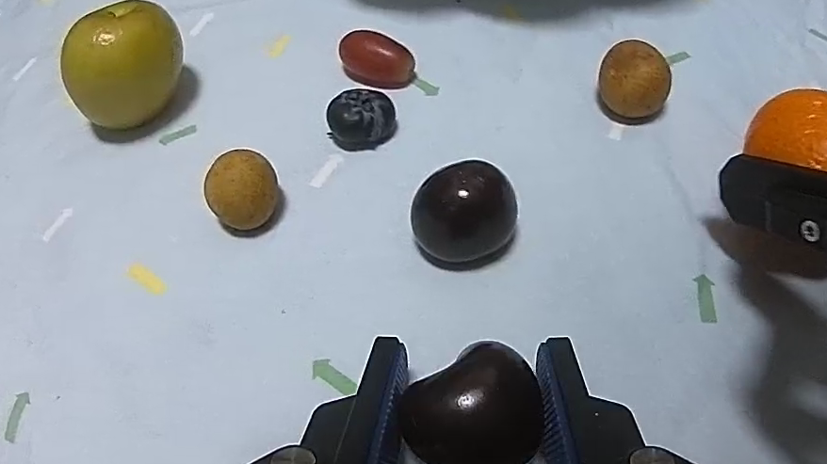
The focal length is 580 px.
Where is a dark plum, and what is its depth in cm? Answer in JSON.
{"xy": [471, 420], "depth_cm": 10.2}
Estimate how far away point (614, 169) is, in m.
0.18
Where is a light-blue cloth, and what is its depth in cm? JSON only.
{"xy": [8, 302], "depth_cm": 13.8}
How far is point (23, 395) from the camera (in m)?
0.12
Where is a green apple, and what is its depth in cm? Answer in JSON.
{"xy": [122, 76], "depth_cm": 16.5}
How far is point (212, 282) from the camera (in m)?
0.15
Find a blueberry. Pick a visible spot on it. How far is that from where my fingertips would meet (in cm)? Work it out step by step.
Where the fingertips would meet: pixel (466, 358), depth ~ 13.1 cm
Blueberry: pixel (363, 119), depth ~ 17.5 cm
Forward = object depth - fingertip depth = 17.5 - 13.1 = 4.4 cm
Right of the fingertips ~ -3.2 cm
Down from the fingertips ~ -6.2 cm
Total distance = sqrt(forward**2 + right**2 + down**2) = sqrt(4.4**2 + (-3.2)**2 + (-6.2)**2) = 8.2 cm
